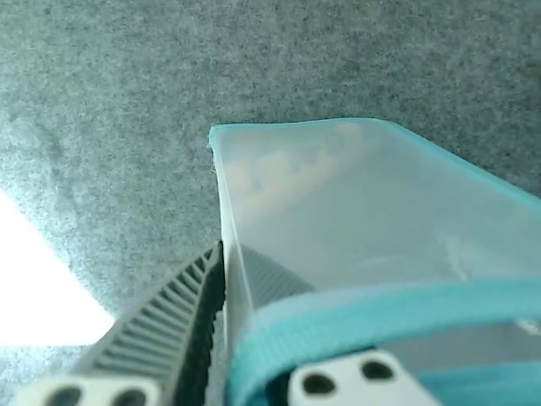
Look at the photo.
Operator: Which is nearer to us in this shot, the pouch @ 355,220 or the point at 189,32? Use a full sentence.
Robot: For the pouch @ 355,220 versus the point at 189,32, closer to the camera is the pouch @ 355,220.
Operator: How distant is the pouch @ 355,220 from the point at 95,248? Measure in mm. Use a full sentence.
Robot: Taking depth into account, the point at 95,248 and the pouch @ 355,220 are 179 mm apart.
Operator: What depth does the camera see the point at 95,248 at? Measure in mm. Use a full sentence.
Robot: As far as I can tell, the point at 95,248 is 266 mm from the camera.
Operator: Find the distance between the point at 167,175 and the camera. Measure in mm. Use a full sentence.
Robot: The point at 167,175 is at a depth of 265 mm.
